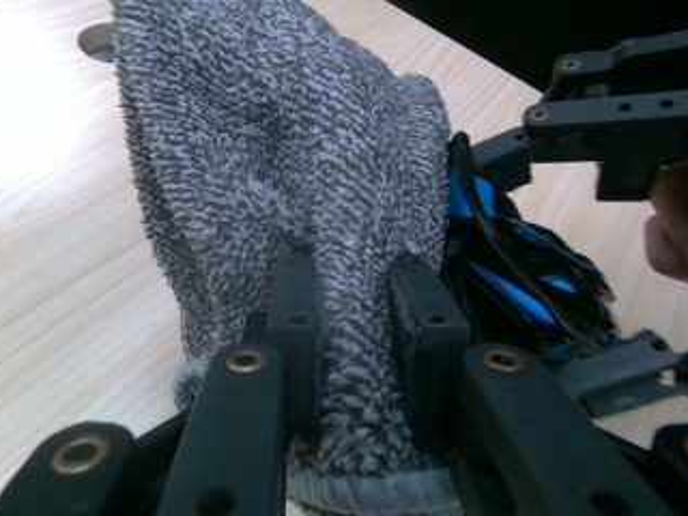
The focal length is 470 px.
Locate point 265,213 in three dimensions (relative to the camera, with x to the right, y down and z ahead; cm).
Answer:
(-1.8, -1.0, 10.5)

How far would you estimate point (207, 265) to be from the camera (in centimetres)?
10.1

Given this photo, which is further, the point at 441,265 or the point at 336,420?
the point at 441,265

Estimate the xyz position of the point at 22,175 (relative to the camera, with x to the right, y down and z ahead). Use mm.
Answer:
(-174, -45, 237)

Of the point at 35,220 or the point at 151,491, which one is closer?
the point at 151,491

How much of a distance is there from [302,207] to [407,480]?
0.192 ft

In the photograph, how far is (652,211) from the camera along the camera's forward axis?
371 millimetres

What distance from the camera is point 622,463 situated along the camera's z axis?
53 millimetres

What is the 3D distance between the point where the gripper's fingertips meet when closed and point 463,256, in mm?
38

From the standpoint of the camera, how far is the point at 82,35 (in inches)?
12.53

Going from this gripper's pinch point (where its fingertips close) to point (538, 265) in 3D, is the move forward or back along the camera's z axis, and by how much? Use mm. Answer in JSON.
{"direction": "forward", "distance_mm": 27}

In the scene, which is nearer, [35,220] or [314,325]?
[314,325]

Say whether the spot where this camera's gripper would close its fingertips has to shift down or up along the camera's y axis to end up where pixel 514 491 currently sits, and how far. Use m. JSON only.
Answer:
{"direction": "down", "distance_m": 0.019}

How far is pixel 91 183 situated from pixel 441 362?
0.775ft

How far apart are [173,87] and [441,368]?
0.083 metres

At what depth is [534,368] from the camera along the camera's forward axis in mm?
72

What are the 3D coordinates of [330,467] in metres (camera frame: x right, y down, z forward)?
(-0.003, 0.037, 0.081)

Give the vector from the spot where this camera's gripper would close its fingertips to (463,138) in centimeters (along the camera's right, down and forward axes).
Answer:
(3.3, -4.1, 1.8)

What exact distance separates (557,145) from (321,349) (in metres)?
0.119

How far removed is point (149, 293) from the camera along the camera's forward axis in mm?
220

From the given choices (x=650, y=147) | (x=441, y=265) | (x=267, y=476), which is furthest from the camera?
(x=650, y=147)

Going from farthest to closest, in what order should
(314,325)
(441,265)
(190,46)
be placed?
(441,265) > (190,46) > (314,325)

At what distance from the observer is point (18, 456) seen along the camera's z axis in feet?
0.551

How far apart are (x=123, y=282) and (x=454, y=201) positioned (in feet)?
0.540

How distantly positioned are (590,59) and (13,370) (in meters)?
0.248

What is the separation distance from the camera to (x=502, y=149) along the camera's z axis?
15.6cm

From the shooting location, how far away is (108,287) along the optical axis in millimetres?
216
